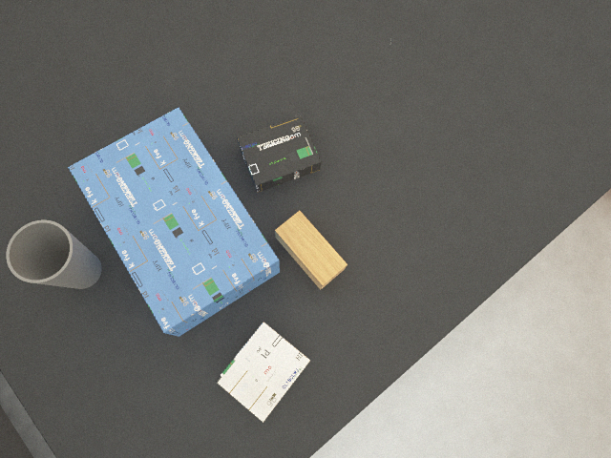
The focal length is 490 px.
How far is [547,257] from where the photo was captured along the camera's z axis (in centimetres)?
129.8

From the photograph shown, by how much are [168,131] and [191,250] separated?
14.8cm

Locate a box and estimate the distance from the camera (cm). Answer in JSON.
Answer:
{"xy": [263, 371], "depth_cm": 55.6}

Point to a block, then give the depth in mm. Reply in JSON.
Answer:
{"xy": [309, 249], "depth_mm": 590}

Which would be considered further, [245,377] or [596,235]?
[596,235]

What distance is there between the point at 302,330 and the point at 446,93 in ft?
1.281

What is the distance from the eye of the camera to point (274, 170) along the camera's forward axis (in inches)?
24.50

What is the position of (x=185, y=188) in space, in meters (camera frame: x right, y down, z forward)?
(-0.137, -0.046, 0.557)

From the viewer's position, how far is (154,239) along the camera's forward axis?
54.0 centimetres

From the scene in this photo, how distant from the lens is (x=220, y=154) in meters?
0.655

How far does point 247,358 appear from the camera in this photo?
0.559 m

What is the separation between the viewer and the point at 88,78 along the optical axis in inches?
26.61

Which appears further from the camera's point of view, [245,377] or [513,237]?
[513,237]

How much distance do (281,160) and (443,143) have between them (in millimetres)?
229

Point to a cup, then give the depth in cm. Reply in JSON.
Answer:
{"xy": [49, 255], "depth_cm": 56.5}

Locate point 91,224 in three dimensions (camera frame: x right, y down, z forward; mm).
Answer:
(-273, -5, 622)

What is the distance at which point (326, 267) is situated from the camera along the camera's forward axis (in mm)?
585

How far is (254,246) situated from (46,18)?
18.71 inches

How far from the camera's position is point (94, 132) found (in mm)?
655

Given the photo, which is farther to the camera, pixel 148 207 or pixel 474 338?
pixel 474 338
